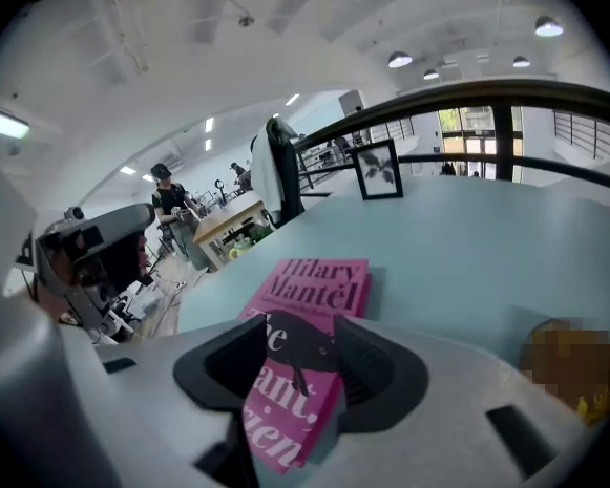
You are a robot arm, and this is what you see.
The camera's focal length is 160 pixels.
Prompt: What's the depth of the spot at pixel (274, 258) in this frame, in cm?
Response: 36.8

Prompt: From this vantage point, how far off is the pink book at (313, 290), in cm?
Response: 20.4

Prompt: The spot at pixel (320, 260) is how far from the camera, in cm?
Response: 24.5

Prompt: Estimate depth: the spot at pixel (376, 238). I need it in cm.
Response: 28.6

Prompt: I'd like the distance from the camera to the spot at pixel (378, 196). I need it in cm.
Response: 40.5

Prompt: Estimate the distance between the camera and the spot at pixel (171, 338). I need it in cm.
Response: 5.5

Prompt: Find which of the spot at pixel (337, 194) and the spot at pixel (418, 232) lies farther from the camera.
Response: spot at pixel (337, 194)

